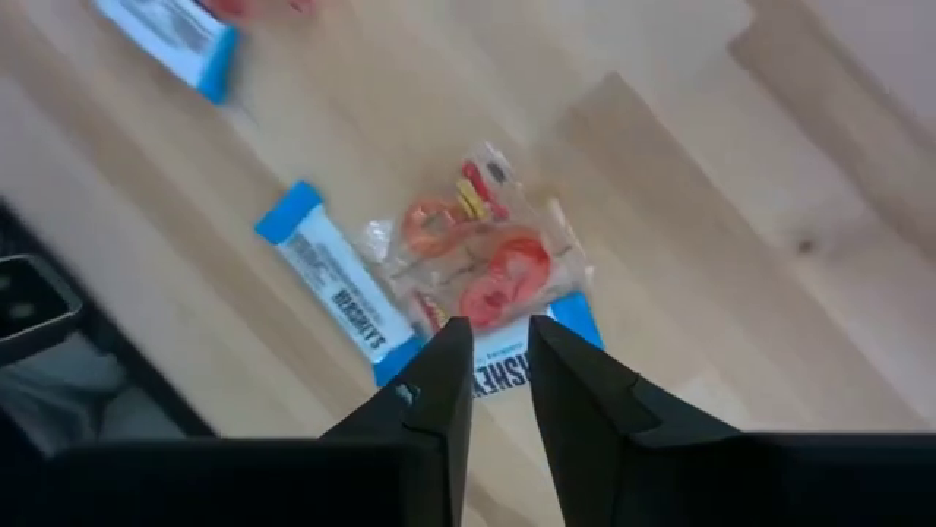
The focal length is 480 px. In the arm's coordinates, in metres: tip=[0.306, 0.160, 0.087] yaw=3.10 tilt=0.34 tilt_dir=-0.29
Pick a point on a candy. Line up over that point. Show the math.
Candy: at (496, 267)
Where the gripper would land: (565, 248)
Offset right in the picture ≈ -0.027 m
Offset up in the picture ≈ -0.009 m
Picture right, in the arm's axes = (cos(yaw), sin(yaw)) = (cos(3.10), sin(3.10)) = (-0.999, 0.042)
Picture up, in the arm's axes = (-sin(yaw), cos(yaw)) = (-0.042, -0.999)
Move = offset right · picture right + offset up · picture up = -0.027 · (-0.999, 0.042) + (-0.009) · (-0.042, -0.999) = (0.027, 0.008) m
New position = tip + move = (0.306, 0.160) + (0.027, 0.008) = (0.333, 0.168) m
Length of the move = √(0.027² + 0.008²) = 0.028 m
Lined up before moving (within 0.02 m)? 0.028 ≥ 0.02, so no
